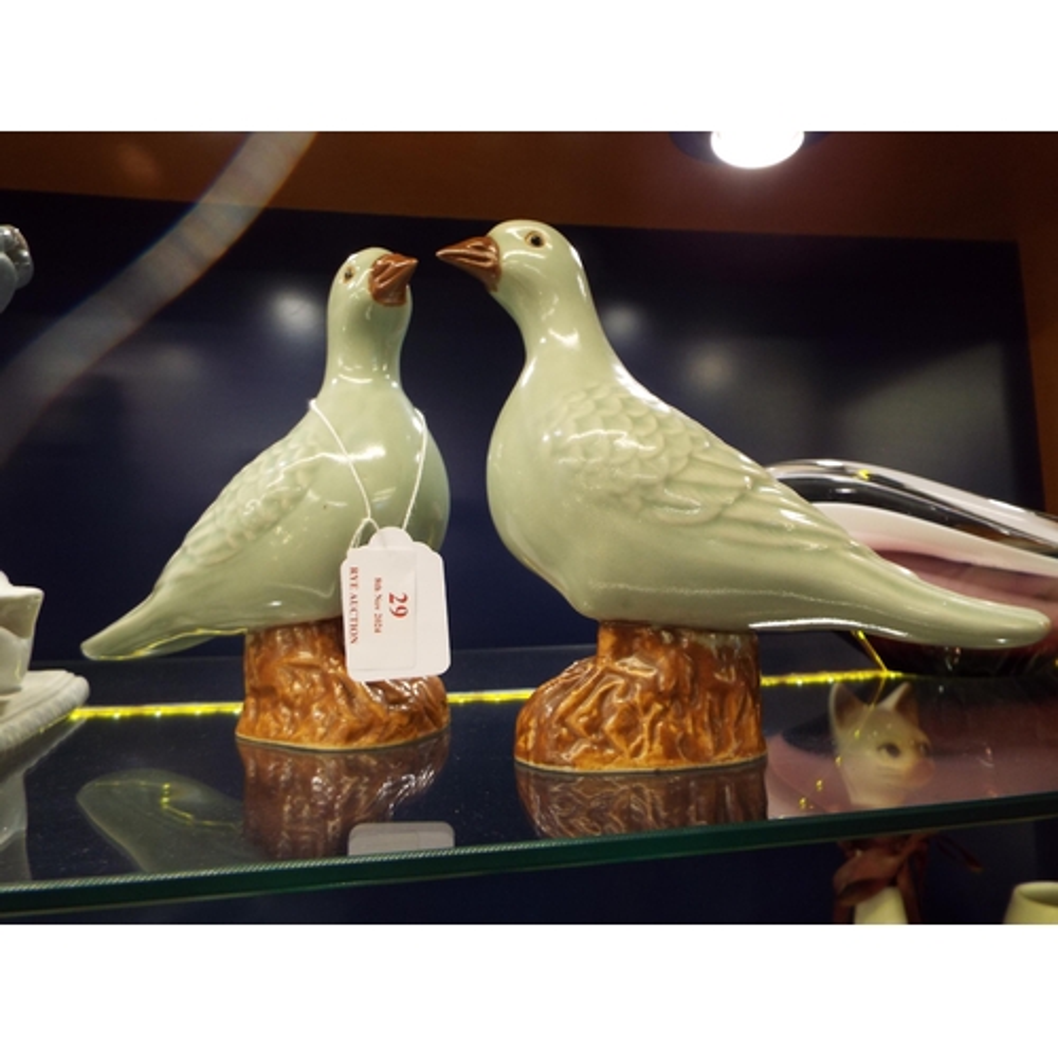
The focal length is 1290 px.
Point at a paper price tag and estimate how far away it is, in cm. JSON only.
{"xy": [394, 608], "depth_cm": 41.9}
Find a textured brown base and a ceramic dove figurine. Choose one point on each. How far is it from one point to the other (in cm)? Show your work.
Textured brown base: pixel (648, 703), depth ≈ 40.0 cm
Ceramic dove figurine: pixel (671, 491), depth ≈ 38.9 cm
Offset in the image plane ≈ 6.6 cm
Depth offset = 40.0 − 38.9 = 1.1 cm
Straight-line distance = √(offset in the image plane² + depth offset²) = √(6.6² + 1.1²) = 6.7 cm
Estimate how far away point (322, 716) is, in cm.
45.0
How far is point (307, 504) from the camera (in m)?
0.443
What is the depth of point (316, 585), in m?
0.446
